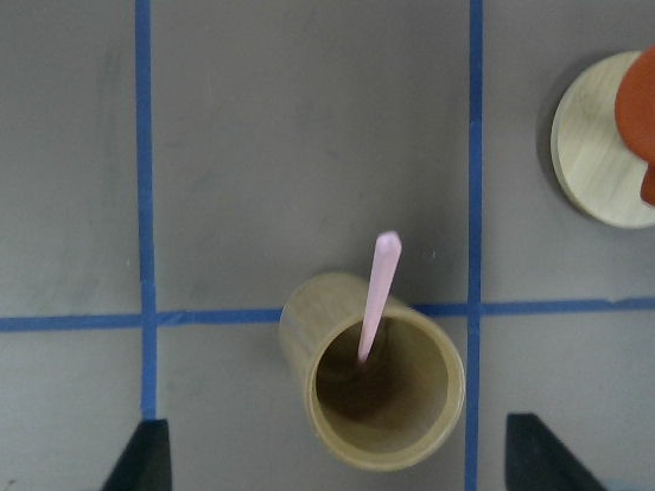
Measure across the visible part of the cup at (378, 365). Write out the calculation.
True size ≈ 7.7 cm
Edges: (302, 394), (448, 339)
Apparent size = √((448 − 302)² + (394 − 339)²) = 156 px
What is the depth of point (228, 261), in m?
0.388
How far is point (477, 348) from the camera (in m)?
0.414
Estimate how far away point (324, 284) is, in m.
0.360
